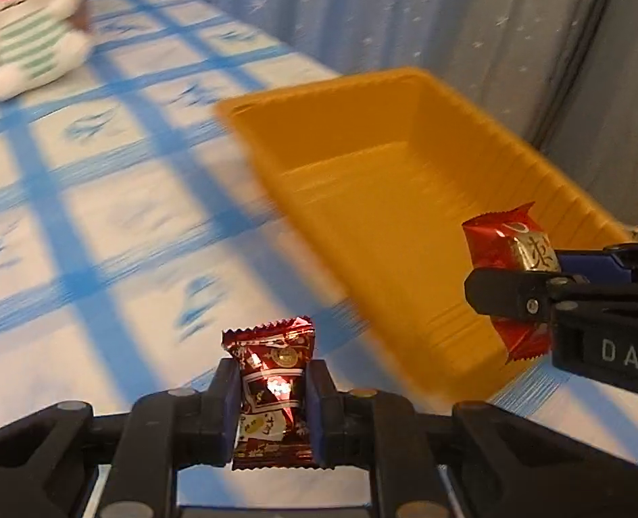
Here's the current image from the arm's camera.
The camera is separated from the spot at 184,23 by five hundred ninety-four millimetres.
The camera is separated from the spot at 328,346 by three hundred five millimetres.
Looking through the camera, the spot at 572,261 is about one hundred ninety-two millimetres away.
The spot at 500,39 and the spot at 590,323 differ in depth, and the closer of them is the spot at 590,323.
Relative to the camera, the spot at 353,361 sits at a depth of three hundred millimetres.
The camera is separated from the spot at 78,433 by eighty-two millimetres.
